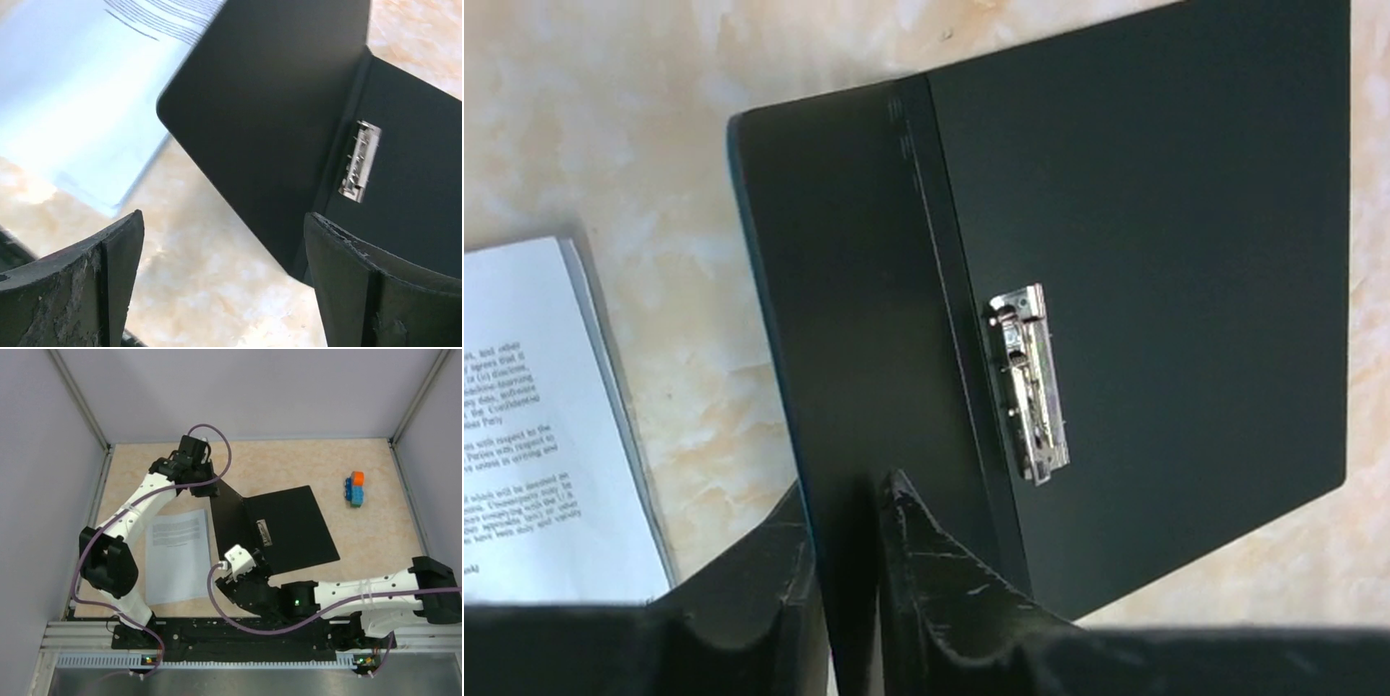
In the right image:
[request] how far is the clip near x=1028, y=382 off the gripper centerline, left or right (mm)? Just the number. Positive means right.
[reply] 86
[request] What's the camera depth reading for the clip near x=1028, y=382 (mm)? Just the number.
[reply] 348
